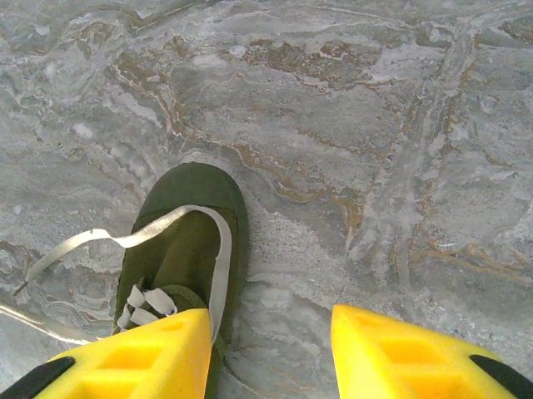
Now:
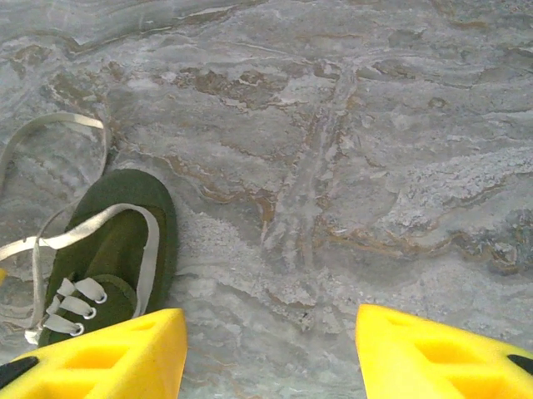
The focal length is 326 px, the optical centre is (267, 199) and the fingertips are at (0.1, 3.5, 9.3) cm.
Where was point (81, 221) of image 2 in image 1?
[148, 222]
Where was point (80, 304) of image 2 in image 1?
[150, 318]
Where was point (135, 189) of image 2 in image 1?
[204, 187]
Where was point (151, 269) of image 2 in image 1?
[224, 281]
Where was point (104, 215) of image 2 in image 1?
[172, 216]
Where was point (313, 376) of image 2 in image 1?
out of view
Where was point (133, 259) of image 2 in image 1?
[204, 269]
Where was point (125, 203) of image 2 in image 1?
[194, 204]
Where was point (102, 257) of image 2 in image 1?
[171, 263]
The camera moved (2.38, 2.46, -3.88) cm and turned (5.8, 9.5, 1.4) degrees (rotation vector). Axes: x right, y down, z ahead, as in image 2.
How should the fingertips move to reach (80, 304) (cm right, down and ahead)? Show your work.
Same point in image 1: (150, 318)
Lens distortion: small
With the camera's turn undone = (150, 318) rotated by (-5.8, -9.5, -1.4) degrees = (81, 373)
Disparity in y = 373 - 304 = 69 px
Pixels from centre = 373 - 199 = 174 px
Depth = (focal length × move down - pixels from centre × move ahead) / disparity = (326 × 2.46 - 174 × (-3.88)) / 69 = (801.96 - (-675.12)) / 69 = 1477.08 / 69 = 21.4 cm
Right of the camera ≈ -12.4 cm
Down from the camera ≈ 7.0 cm
Offset = (right, down, depth) - fingertips = (-12.4, 7.0, 21.4) - (0.1, 3.5, 9.3) = (-12.5, 3.5, 12.1) cm
Is that point where the fingertips would close? no
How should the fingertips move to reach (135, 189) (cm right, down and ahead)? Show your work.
Same point in image 1: (204, 187)
Lens distortion: small
With the camera's turn undone = (204, 187) rotated by (-5.8, -9.5, -1.4) degrees = (145, 223)
Disparity in y = 223 - 189 = 34 px
Pixels from centre = 223 - 199 = 24 px
Depth = (focal length × move down - pixels from centre × move ahead) / disparity = (326 × 2.46 - 24 × (-3.88)) / 34 = (801.96 - (-93.12)) / 34 = 895.08 / 34 = 26.3 cm
Right of the camera = (x - centre x) × depth / focal length = (135 - 267) × 26.3 / 326 = -10.6 cm
Down from the camera = (y - centre y) × depth / focal length = (189 - 199) × 26.3 / 326 = -0.8 cm
Offset = (right, down, depth) - fingertips = (-10.6, -0.8, 26.3) - (0.1, 3.5, 9.3) = (-10.7, -4.3, 17.0) cm
Is that point where the fingertips would close? no
